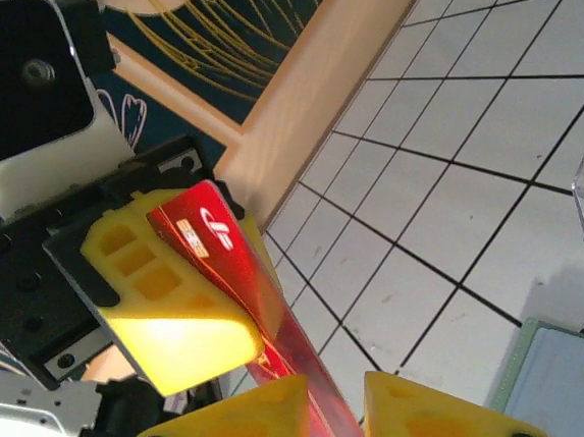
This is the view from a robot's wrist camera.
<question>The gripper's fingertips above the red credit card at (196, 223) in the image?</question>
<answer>no</answer>
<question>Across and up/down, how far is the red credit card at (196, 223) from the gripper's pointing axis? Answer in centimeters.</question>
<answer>left: 3.3 cm, up: 3.5 cm</answer>
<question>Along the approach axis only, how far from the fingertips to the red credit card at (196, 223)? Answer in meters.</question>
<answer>0.019 m</answer>
